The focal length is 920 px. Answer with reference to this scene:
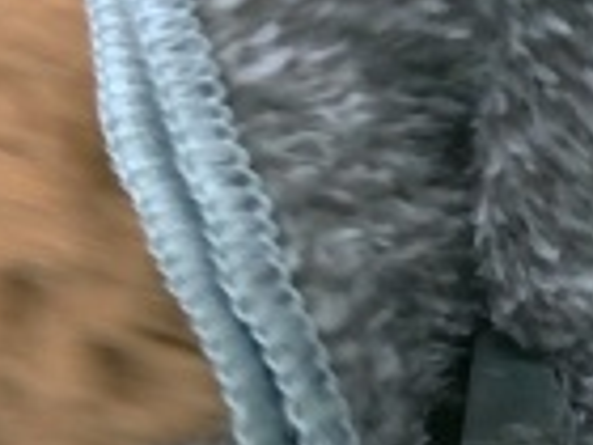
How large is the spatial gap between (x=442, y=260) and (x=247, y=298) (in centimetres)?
1.9

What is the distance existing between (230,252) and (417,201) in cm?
1.8

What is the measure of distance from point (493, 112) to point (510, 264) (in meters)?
0.014

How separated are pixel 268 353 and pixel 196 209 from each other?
1.5cm

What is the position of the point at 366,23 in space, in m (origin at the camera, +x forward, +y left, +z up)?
(0.089, -0.007, 0.018)

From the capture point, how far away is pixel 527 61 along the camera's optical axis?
80 millimetres

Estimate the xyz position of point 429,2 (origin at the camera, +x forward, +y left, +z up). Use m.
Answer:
(0.086, -0.012, 0.020)

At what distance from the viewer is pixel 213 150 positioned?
0.290 feet

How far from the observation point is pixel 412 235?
88 millimetres

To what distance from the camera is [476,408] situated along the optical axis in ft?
0.254

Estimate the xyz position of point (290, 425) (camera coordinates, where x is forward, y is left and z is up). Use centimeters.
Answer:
(8.7, 0.0, -1.9)

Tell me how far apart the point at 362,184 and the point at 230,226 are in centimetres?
1.2

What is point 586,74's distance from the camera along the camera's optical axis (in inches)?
3.11

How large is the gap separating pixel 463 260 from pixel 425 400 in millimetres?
14

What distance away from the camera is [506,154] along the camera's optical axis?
8.2cm

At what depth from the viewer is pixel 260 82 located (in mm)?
90

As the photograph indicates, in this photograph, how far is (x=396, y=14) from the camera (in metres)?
0.088

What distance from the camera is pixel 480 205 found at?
0.085m
